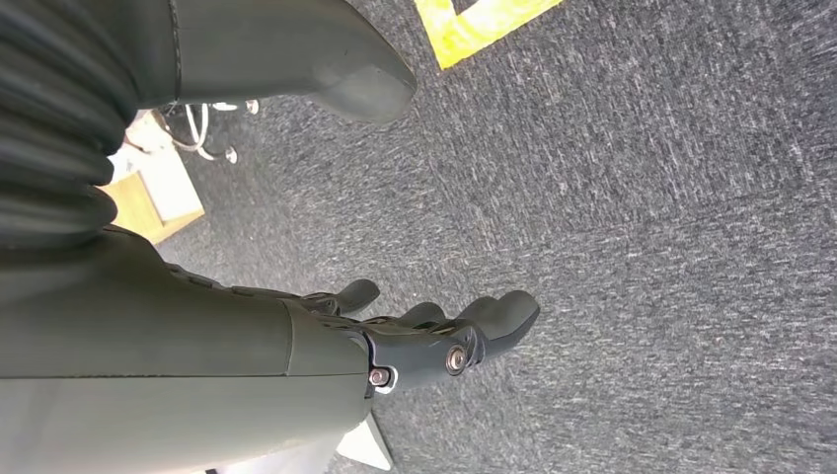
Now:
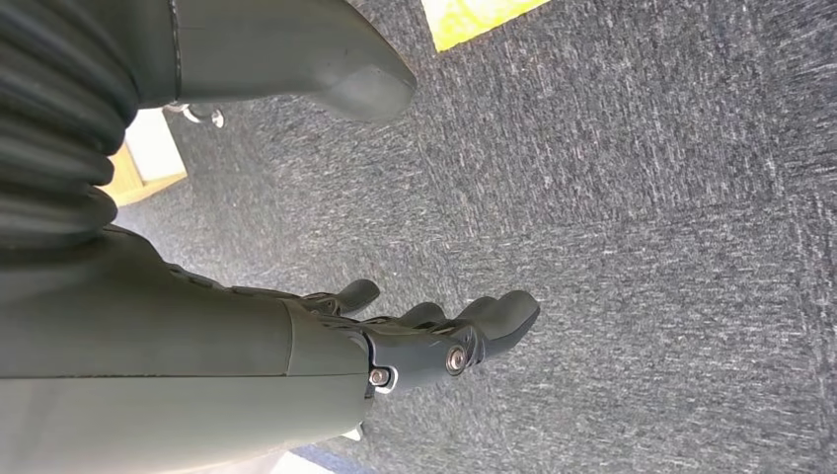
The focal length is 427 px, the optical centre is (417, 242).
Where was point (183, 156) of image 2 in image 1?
[199, 194]
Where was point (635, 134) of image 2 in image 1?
[649, 132]
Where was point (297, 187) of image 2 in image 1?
[312, 215]
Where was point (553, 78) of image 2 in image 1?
[559, 84]
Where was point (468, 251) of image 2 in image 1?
[487, 265]
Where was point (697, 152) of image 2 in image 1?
[716, 144]
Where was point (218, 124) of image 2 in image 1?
[232, 160]
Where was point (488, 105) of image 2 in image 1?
[496, 117]
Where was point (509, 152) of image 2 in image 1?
[522, 162]
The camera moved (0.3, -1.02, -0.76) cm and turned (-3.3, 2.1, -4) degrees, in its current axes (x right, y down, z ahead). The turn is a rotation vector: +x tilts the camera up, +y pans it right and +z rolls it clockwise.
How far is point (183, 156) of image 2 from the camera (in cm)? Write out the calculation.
Match in image 1: (199, 194)
Lens distortion: small
With the camera's turn undone = (199, 194) rotated by (3.3, -2.1, 4) degrees = (182, 152)
Parallax in y = 152 - 156 = -4 px, too small to triangulate
Depth ≈ 141.3 cm
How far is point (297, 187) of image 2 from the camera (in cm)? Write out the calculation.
Match in image 1: (312, 215)
Lens distortion: small
With the camera's turn undone = (312, 215) rotated by (3.3, -2.1, 4) degrees = (298, 182)
Parallax in y = 182 - 187 = -5 px, too small to triangulate
Depth ≈ 106.4 cm
